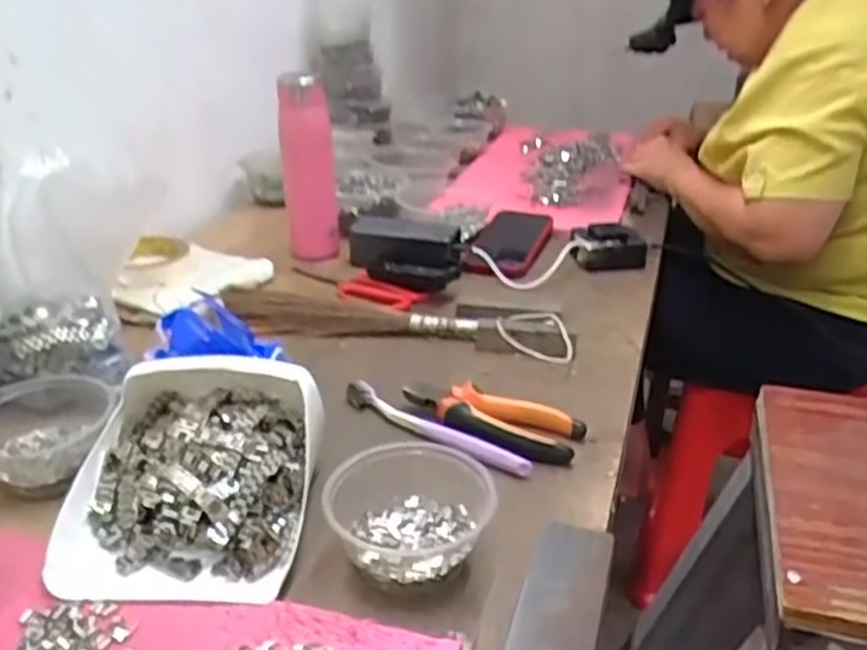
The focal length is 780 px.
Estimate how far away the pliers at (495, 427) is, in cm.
63.2
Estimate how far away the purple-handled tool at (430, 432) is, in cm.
63.0
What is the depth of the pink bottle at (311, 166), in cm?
96.8
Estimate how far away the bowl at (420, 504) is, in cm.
50.6
